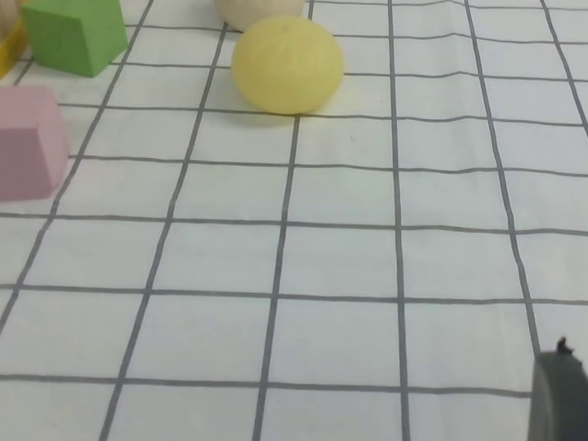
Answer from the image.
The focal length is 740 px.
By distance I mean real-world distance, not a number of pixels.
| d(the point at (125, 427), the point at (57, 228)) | 10.4 cm. |
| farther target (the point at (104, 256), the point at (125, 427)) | The point at (104, 256). |
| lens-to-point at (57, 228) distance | 31.3 cm. |
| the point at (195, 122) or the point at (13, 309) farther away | The point at (195, 122). |
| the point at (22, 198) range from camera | 32.5 cm. |
